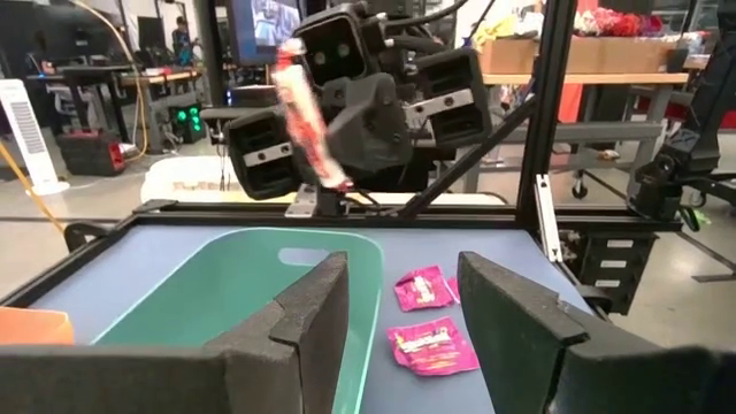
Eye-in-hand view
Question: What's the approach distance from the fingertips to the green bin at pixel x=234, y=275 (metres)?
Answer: 0.266 m.

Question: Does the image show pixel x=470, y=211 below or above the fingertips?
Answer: Above.

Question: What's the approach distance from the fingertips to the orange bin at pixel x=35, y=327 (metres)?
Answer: 0.205 m.

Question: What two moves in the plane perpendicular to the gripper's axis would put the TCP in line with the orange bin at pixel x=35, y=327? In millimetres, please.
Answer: 342 mm to the left and 177 mm down.

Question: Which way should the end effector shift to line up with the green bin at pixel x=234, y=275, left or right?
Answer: Left.

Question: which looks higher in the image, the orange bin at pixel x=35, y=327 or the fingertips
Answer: The fingertips.

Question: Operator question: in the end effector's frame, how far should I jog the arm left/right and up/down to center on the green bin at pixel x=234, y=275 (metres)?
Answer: 0.163 m to the left and 0.153 m down.

